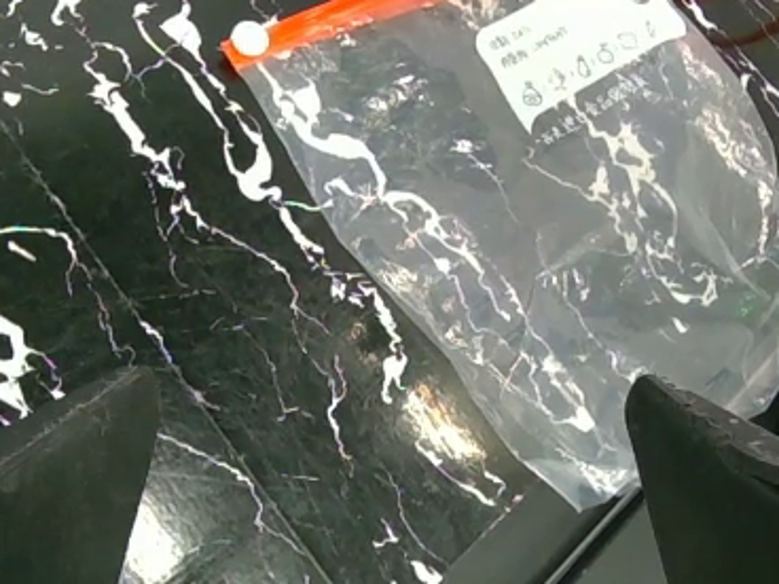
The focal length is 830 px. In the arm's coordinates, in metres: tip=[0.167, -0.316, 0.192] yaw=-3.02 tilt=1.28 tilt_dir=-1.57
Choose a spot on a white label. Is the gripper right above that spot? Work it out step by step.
White label: pixel (585, 30)
Spot straight below the gripper: (200, 514)
Error right in the picture ≈ 0.168 m
Error up in the picture ≈ 0.254 m
Picture right, in the arm's axes = (cos(yaw), sin(yaw)) = (cos(-3.02), sin(-3.02)) = (-0.993, -0.121)
Picture up, in the arm's axes = (-sin(yaw), cos(yaw)) = (0.121, -0.993)
Move = error right × picture right + error up × picture up = 0.168 × (-0.993, -0.121) + 0.254 × (0.121, -0.993) = (-0.136, -0.273) m
Goal = tip + move = (0.167, -0.316) + (-0.136, -0.273) = (0.031, -0.589) m
Distance to move = √((-0.136)² + (-0.273)²) = 0.305 m
Lined up (within 0.02 m)? 0.305 ≥ 0.02, so no
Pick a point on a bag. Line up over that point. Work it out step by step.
Bag: pixel (511, 125)
Spot straight below the gripper: (200, 514)
Error right in the picture ≈ 0.136 m
Error up in the picture ≈ 0.202 m
Picture right, in the arm's axes = (cos(yaw), sin(yaw)) = (cos(-3.02), sin(-3.02)) = (-0.993, -0.121)
Picture up, in the arm's axes = (-sin(yaw), cos(yaw)) = (0.121, -0.993)
Move = error right × picture right + error up × picture up = 0.136 × (-0.993, -0.121) + 0.202 × (0.121, -0.993) = (-0.111, -0.217) m
Goal = tip + move = (0.167, -0.316) + (-0.111, -0.217) = (0.056, -0.533) m
Distance to move = √((-0.111)² + (-0.217)²) = 0.244 m
Lined up to begin with (within 0.02 m)? 0.244 ≥ 0.02, so no
